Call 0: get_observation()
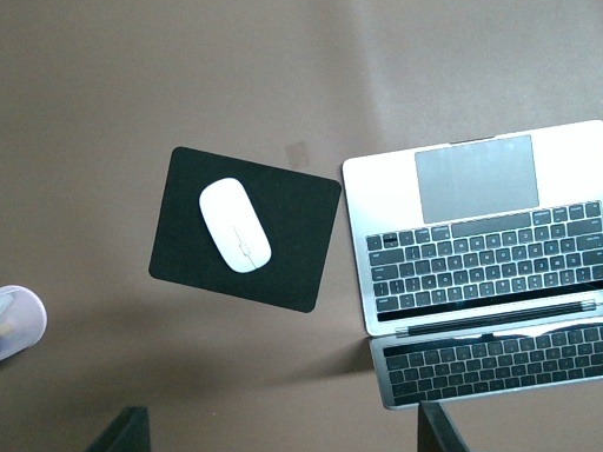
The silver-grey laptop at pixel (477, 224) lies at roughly 0.521 m from the camera.
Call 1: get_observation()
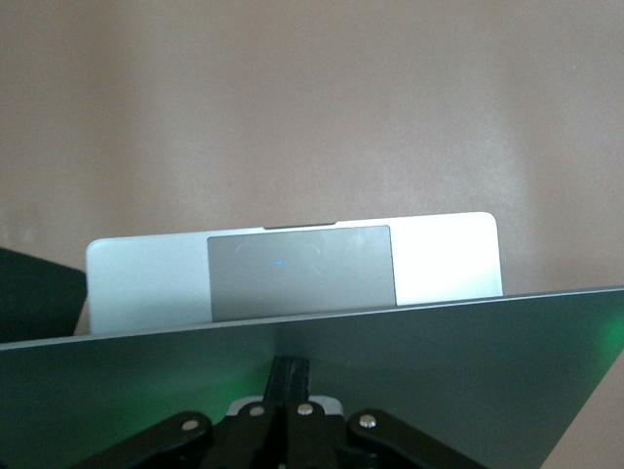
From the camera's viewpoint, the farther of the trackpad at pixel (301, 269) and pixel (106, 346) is the trackpad at pixel (301, 269).
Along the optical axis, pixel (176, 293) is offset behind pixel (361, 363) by 0.099 m.
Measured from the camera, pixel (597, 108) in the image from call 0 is 0.513 m away.
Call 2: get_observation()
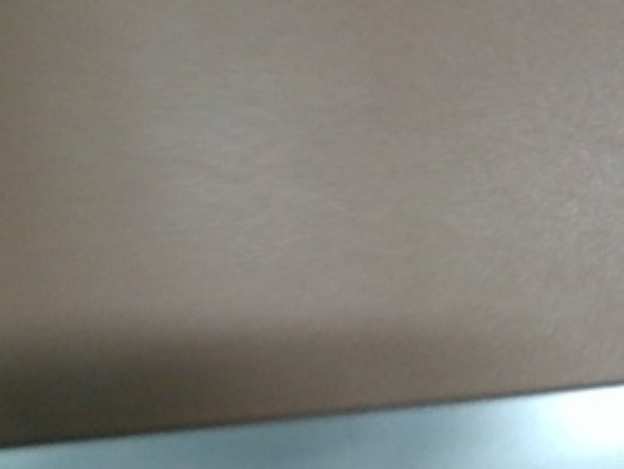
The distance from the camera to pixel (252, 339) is 0.213 m.
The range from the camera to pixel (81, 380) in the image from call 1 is 0.154 m.
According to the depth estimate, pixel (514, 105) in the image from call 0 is 0.519 m from the camera.
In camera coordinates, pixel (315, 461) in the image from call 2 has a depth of 0.202 m.
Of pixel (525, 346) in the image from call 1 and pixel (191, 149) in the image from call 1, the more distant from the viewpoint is pixel (191, 149) in the image from call 1.
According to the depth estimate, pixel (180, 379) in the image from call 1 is 0.160 m from the camera.
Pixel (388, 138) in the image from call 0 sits 0.531 m from the camera.
